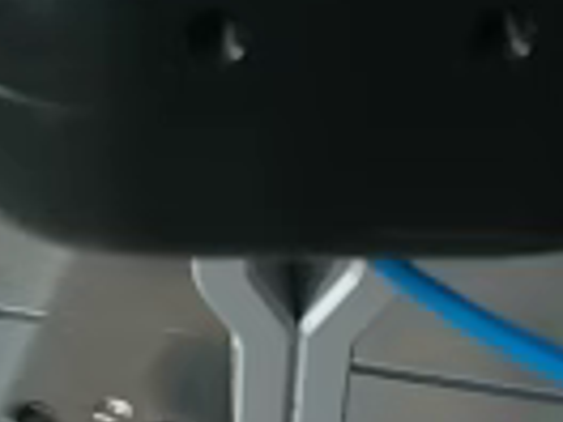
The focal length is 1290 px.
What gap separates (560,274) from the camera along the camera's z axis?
1.077 feet

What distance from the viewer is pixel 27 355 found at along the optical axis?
296mm

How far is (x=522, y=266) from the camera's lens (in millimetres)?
332

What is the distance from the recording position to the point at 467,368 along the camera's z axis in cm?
30.2

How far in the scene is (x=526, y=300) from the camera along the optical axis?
321mm

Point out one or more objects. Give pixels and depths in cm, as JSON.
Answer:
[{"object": "screwed plate", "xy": [100, 360], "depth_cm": 29.7}]
